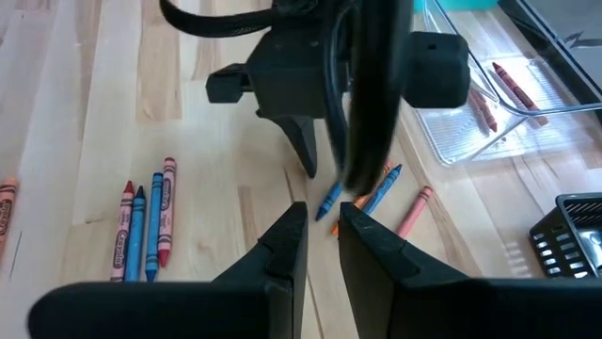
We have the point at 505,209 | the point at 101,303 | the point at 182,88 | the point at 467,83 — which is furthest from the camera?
the point at 182,88

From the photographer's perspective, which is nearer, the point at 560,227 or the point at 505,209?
the point at 560,227

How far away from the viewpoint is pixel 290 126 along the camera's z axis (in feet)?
0.785

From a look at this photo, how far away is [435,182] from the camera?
11.38 inches

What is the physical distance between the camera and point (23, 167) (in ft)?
0.843

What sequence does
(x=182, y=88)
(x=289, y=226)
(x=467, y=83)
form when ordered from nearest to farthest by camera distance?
(x=289, y=226) < (x=467, y=83) < (x=182, y=88)

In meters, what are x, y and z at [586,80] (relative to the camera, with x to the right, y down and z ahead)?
(0.338, -0.103, 0.356)

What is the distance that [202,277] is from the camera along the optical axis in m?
0.230

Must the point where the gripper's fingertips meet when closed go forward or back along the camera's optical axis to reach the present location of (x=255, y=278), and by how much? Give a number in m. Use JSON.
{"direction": "back", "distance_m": 0.050}

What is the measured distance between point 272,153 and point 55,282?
0.191 meters

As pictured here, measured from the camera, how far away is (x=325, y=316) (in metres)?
0.224

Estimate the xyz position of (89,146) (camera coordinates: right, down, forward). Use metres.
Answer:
(-0.187, -0.020, 0.272)

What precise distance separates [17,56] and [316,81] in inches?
13.69

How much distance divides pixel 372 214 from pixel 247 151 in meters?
0.126

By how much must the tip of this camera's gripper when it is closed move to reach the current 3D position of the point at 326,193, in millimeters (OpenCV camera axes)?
(14, 3, 163)

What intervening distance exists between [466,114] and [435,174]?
0.092 m

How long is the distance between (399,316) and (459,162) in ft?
0.921

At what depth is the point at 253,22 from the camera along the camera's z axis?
0.184 metres

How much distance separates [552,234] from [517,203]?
51 mm

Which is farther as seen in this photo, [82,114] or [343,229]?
[82,114]

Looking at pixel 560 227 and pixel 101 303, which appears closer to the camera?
pixel 101 303

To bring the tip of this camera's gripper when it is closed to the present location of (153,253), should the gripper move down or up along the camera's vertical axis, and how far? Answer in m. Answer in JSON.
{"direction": "down", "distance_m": 0.045}

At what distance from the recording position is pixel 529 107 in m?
0.345

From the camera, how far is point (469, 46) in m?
0.391

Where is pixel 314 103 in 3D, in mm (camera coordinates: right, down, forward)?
(8, -34, 161)

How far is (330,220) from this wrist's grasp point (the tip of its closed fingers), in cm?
15.5

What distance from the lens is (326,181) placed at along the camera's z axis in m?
0.279
